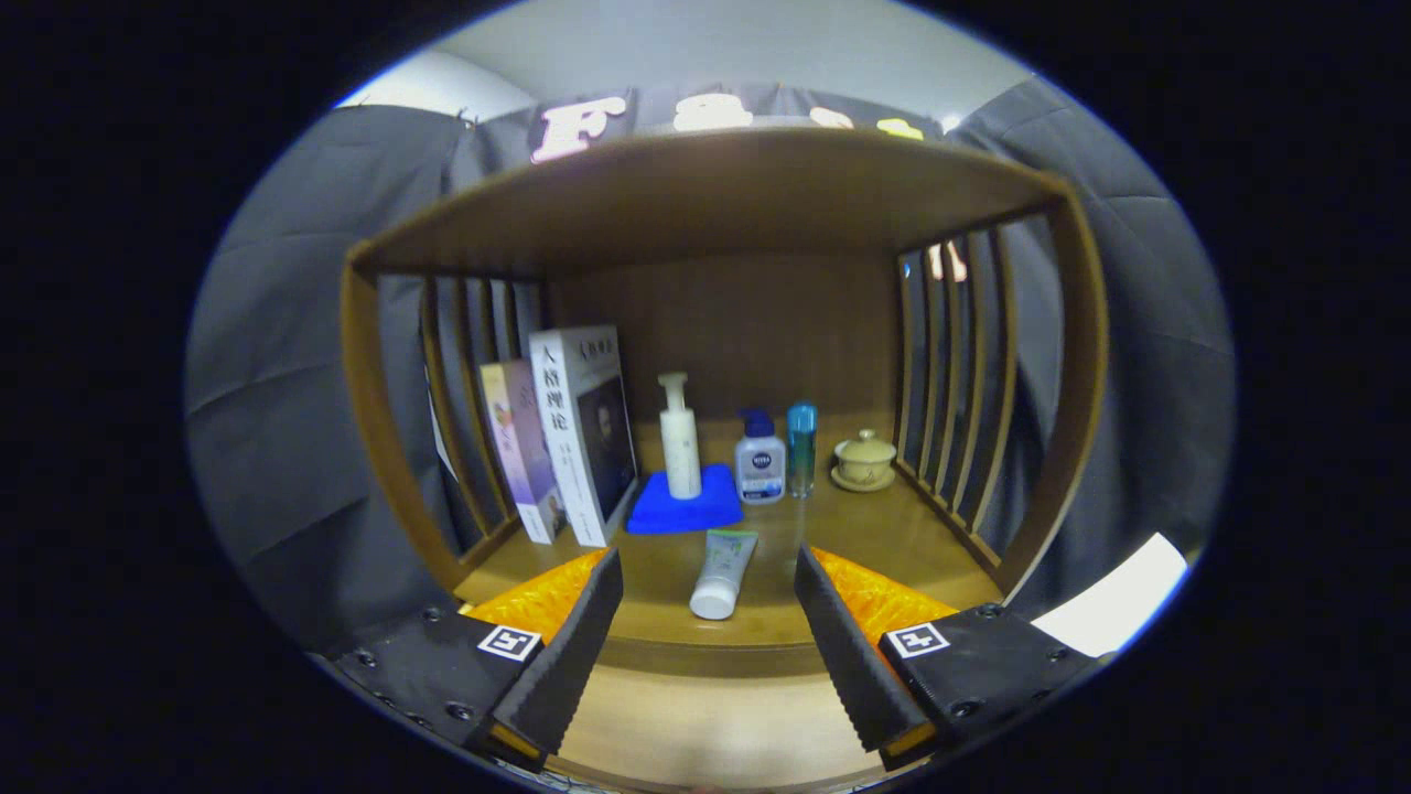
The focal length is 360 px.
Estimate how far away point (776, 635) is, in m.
0.232
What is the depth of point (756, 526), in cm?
40.0
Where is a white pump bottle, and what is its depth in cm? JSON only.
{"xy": [678, 417], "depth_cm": 43.6}
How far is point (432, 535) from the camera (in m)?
0.252
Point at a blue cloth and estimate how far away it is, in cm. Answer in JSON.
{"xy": [664, 514], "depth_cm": 40.4}
